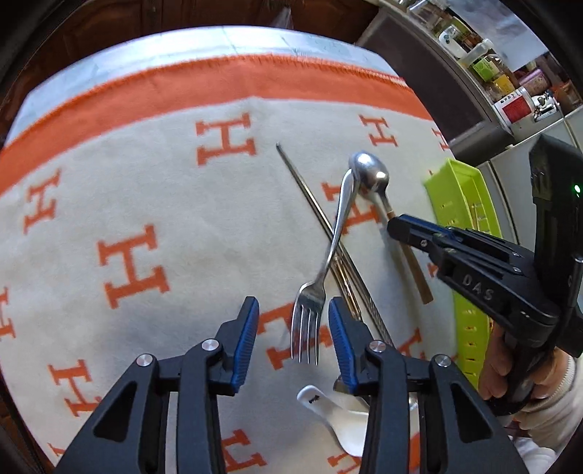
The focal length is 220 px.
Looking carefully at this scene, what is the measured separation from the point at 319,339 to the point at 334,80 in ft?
0.925

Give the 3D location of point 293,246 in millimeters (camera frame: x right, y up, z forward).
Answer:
(2, 1, 154)

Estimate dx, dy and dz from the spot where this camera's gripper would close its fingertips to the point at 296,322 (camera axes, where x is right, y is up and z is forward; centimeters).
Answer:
(0.4, -1.5, 1.2)

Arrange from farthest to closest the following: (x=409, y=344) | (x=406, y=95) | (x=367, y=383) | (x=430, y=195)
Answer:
(x=406, y=95)
(x=430, y=195)
(x=409, y=344)
(x=367, y=383)

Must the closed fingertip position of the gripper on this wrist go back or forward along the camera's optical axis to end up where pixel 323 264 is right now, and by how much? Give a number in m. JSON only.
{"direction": "forward", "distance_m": 0.028}

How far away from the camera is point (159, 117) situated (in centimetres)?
13.9

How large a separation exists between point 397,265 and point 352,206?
0.066 metres

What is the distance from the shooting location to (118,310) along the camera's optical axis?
107 mm

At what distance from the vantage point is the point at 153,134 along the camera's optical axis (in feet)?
0.445

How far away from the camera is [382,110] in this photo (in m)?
0.234

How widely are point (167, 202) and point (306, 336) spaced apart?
0.426ft

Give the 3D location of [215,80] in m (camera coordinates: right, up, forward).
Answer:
(-0.073, 0.162, 0.163)

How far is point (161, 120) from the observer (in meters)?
0.139

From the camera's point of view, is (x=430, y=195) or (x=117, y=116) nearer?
(x=117, y=116)

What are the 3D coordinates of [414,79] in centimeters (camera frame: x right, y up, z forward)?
(40.7, 55.1, 49.7)

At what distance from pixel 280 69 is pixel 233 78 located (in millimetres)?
61

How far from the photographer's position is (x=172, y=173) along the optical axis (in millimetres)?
136

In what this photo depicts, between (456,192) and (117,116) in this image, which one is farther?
(456,192)

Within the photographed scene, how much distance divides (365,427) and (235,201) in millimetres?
204

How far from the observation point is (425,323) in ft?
0.597

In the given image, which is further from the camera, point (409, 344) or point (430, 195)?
point (430, 195)

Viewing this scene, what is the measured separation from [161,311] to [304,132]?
0.588 ft

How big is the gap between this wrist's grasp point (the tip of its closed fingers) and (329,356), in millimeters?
54

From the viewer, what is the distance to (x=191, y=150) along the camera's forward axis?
14.4cm

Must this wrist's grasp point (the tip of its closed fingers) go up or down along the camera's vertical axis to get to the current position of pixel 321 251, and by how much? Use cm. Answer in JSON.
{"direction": "up", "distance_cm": 3.2}

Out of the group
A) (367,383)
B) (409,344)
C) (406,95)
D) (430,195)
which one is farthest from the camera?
(406,95)

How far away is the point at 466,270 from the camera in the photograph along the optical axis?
0.273 ft
